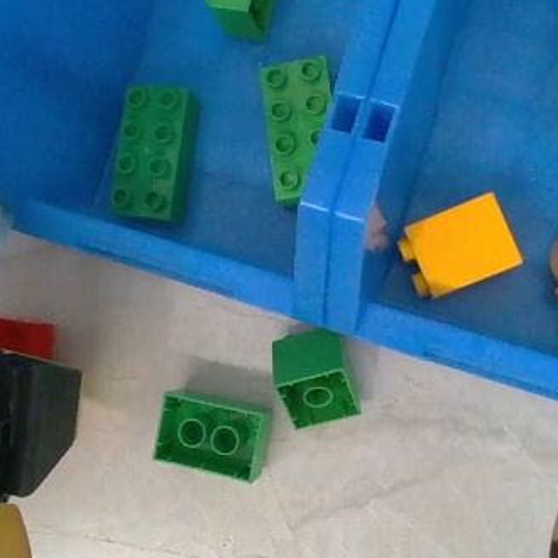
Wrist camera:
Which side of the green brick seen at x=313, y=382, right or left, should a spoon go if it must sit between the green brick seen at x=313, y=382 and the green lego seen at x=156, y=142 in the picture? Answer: Left.
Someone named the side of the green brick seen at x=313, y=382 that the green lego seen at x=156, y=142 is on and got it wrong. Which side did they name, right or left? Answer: Right.
